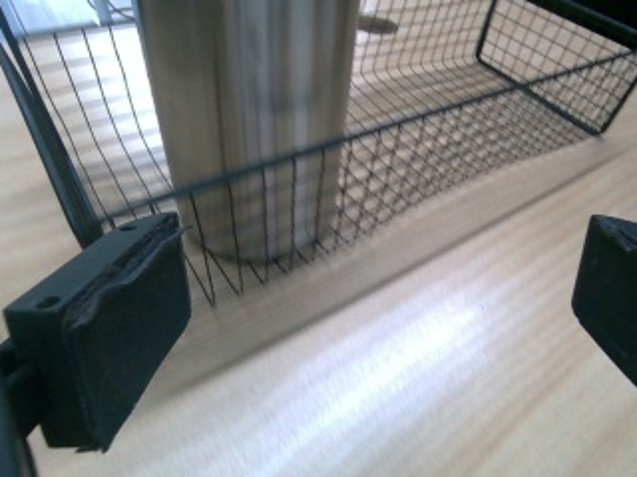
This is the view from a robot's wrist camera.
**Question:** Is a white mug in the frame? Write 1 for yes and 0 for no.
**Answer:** 0

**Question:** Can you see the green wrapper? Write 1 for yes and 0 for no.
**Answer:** 0

